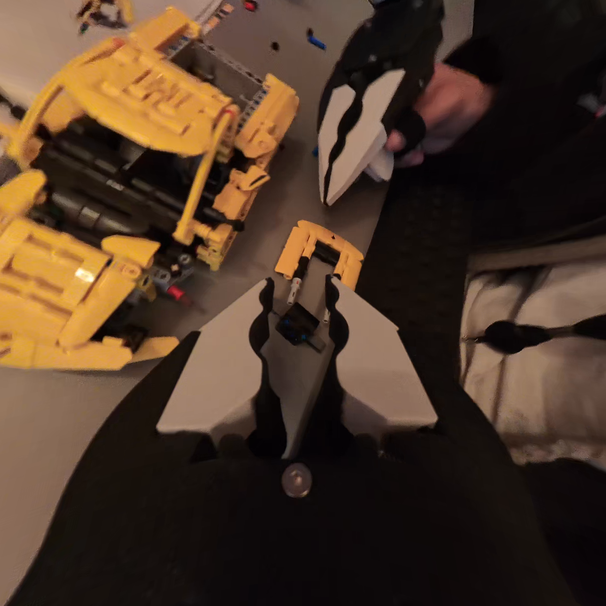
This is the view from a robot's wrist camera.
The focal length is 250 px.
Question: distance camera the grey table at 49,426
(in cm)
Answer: about 12.9 centimeters

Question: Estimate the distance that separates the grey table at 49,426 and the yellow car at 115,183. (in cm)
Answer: about 13.0 centimeters

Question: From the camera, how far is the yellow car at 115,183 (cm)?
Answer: about 13.6 centimeters

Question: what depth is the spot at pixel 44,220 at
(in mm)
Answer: about 133 millimeters

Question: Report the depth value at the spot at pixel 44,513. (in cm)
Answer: about 11.9 centimeters

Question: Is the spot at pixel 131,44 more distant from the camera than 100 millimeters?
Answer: yes

